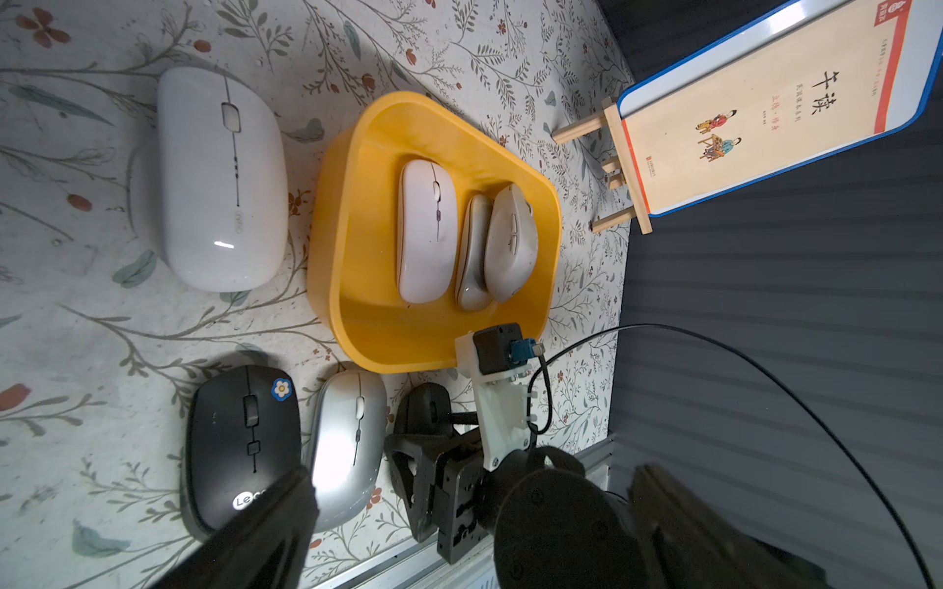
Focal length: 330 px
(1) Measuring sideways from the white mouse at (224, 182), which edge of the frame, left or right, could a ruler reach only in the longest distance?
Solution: right
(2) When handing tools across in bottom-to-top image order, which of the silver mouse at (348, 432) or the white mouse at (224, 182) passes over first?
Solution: the silver mouse
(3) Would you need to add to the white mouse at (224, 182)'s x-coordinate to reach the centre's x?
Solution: yes
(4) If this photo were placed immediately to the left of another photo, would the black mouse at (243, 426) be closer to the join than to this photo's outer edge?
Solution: no
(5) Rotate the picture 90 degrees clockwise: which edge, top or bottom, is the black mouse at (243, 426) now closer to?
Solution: top
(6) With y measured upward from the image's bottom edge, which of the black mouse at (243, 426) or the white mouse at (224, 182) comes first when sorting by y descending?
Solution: the white mouse
